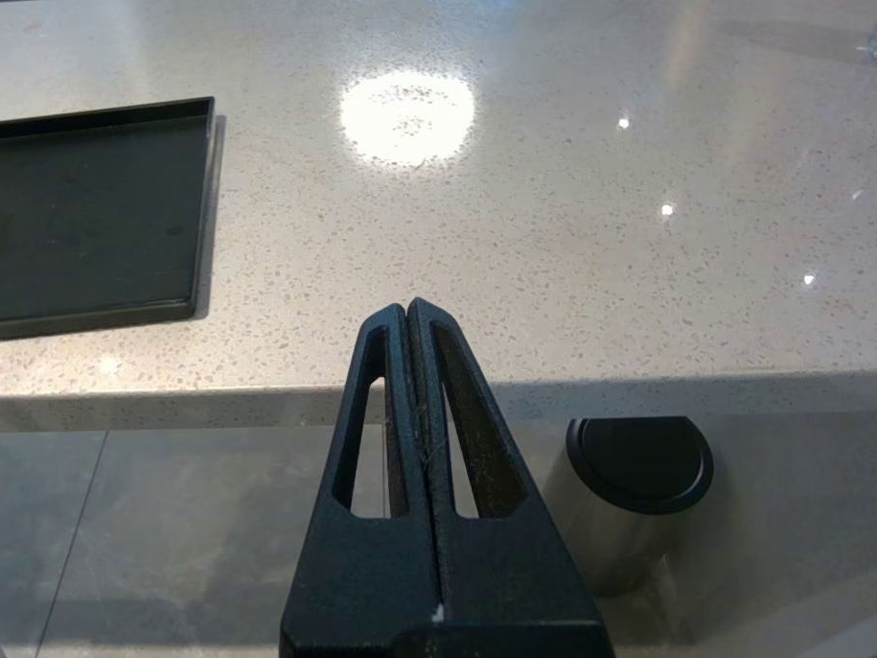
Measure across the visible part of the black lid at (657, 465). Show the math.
Physical size ≈ 18.1 cm
Edge pixels: (573, 467), (712, 464)
Apparent size = √((712 − 573)² + (467 − 464)²) = 139 px
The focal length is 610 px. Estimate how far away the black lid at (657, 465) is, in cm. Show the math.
Distance from the camera = focal length × physical size / apparent size = 610 × 18.1 / 139 = 79.4 cm
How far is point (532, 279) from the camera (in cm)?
36.0
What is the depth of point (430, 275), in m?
0.37
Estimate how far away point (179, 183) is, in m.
0.43
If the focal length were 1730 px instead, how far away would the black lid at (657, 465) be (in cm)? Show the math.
Distance from the camera = focal length × physical size / apparent size = 1730 × 18.1 / 139 = 225.3 cm
